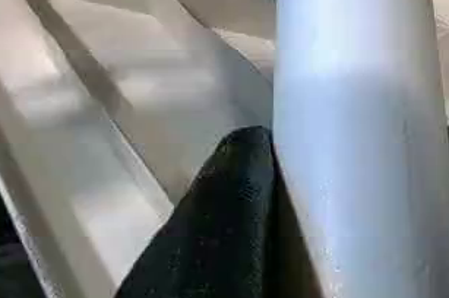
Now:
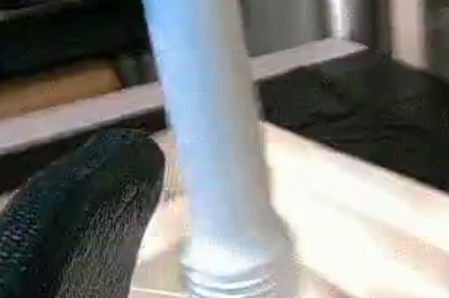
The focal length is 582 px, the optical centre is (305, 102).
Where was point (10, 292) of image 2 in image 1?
on the gripper
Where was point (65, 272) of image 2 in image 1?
on the gripper
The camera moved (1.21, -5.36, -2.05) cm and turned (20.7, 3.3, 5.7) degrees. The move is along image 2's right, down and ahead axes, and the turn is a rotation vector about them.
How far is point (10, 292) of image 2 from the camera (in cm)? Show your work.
Match in image 1: it moves with the camera, so can't triangulate
Depth ≈ 5.9 cm
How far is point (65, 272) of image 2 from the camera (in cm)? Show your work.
Match in image 1: it moves with the camera, so can't triangulate
Depth ≈ 6.5 cm
